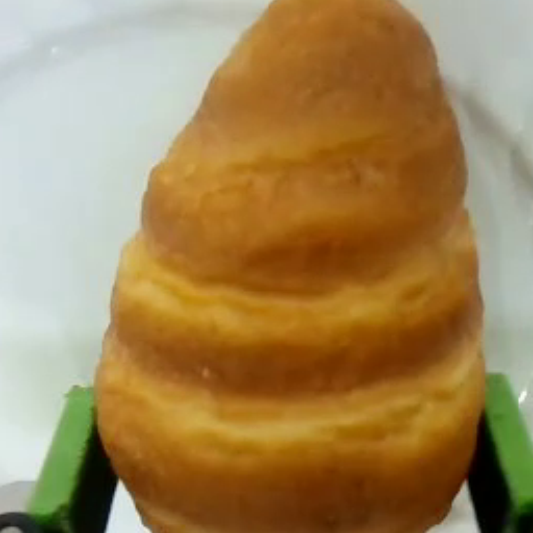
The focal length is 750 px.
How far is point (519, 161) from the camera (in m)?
0.123
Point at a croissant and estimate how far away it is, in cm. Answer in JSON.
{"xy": [290, 373], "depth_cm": 10.6}
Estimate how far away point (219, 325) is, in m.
0.108
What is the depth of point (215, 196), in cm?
10.7
